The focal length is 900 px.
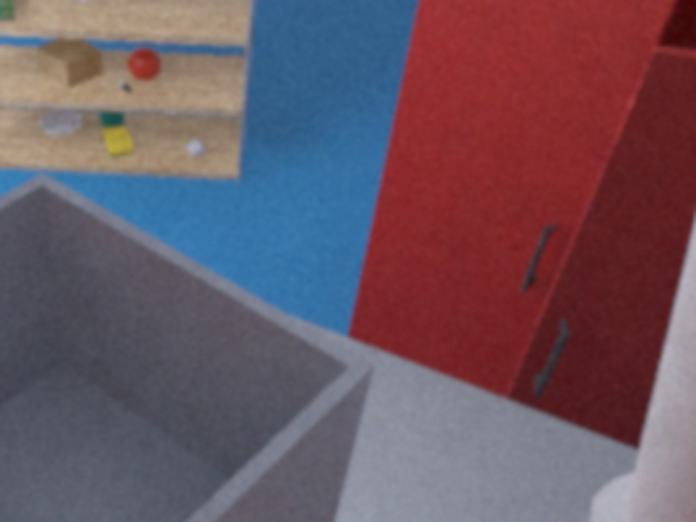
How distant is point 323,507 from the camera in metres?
0.537

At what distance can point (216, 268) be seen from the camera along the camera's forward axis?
1998 millimetres

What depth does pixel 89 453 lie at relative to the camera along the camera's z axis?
23.97 inches

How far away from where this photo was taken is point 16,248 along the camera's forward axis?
0.571m

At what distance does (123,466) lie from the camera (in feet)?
1.985

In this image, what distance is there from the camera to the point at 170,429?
2.053 ft

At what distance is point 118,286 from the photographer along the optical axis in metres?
0.574
